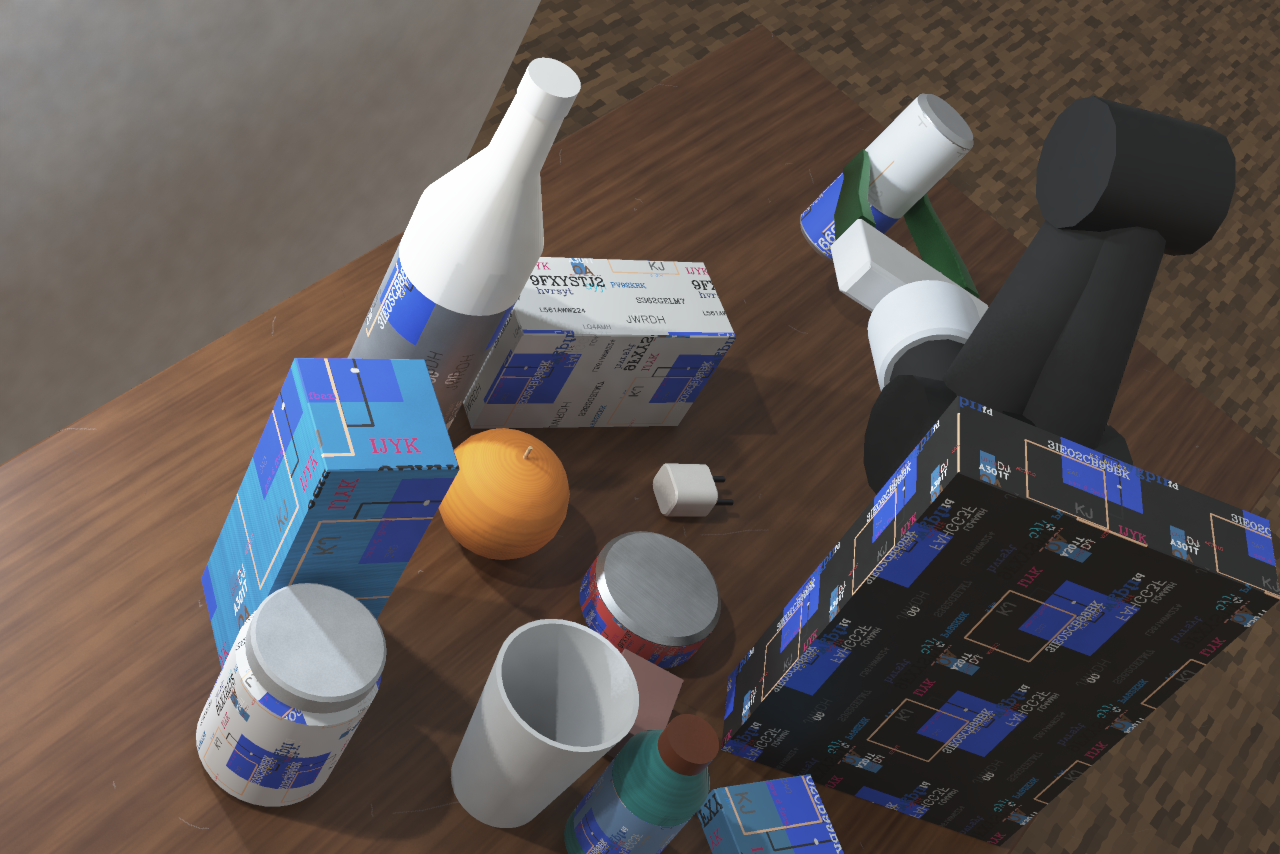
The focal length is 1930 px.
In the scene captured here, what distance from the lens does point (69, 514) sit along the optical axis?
1.099 metres

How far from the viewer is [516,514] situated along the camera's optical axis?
115.1 centimetres

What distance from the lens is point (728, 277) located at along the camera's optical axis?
1464 mm

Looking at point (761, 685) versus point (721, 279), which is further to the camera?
point (721, 279)

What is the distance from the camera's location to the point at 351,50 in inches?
62.58

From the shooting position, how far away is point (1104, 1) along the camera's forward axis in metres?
3.600

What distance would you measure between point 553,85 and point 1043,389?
340 mm

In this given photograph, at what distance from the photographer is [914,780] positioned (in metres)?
1.180

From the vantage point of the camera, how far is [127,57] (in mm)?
1319

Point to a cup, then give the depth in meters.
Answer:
[557,703], 1.089 meters

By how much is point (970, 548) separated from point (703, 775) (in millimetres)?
187

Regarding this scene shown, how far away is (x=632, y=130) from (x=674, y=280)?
0.924 feet

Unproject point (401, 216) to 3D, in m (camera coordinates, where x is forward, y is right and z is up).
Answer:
(1.957, -0.241, 0.213)

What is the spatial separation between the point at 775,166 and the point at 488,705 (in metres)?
0.685

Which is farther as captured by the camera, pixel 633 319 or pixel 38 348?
pixel 38 348

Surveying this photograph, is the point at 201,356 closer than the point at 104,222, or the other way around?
the point at 201,356

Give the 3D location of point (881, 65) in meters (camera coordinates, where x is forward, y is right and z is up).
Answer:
(3.157, 0.394, 0.590)

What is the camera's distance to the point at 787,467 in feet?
4.462
